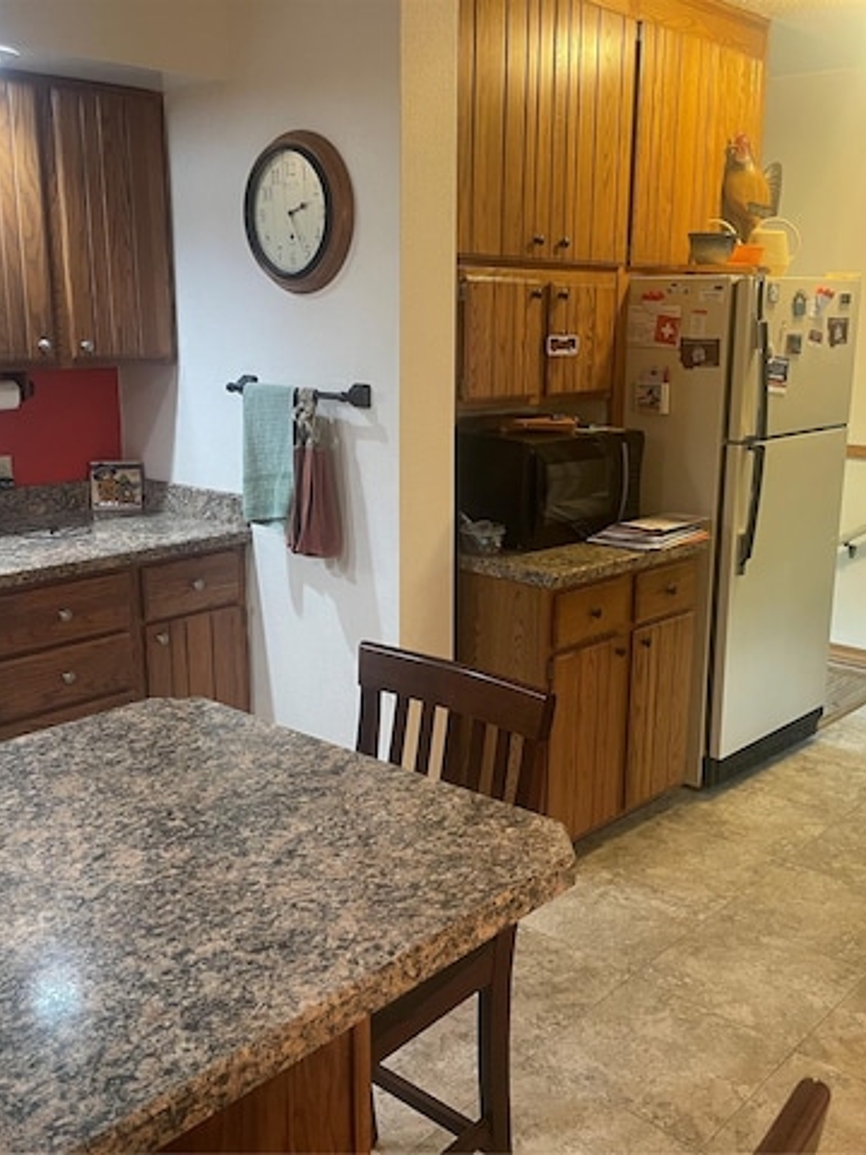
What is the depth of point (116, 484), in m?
3.697
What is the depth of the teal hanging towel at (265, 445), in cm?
318.0
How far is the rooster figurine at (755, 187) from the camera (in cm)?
386.1
